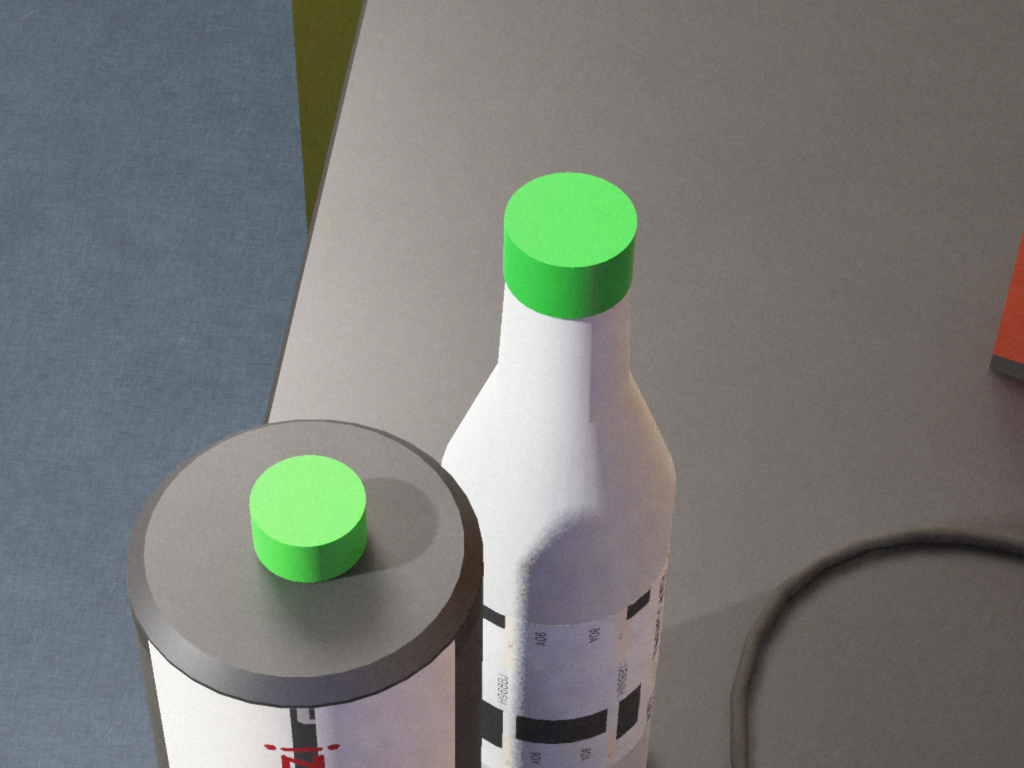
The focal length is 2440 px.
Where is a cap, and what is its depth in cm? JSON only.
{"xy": [309, 518], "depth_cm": 49.1}
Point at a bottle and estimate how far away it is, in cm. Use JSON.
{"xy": [567, 492], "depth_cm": 59.0}
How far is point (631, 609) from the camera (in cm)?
62.5
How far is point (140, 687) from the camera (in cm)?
172.2
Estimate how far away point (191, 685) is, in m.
0.488
